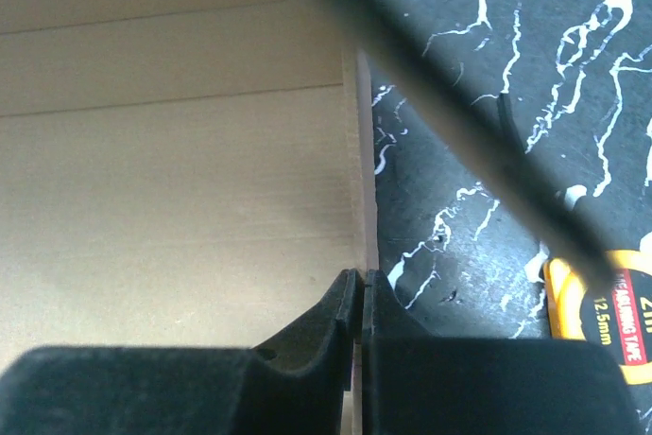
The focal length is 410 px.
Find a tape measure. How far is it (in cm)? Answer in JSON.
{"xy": [639, 320], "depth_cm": 16.9}
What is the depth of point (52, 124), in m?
0.226
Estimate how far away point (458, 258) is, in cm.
20.2
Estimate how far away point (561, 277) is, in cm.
17.8
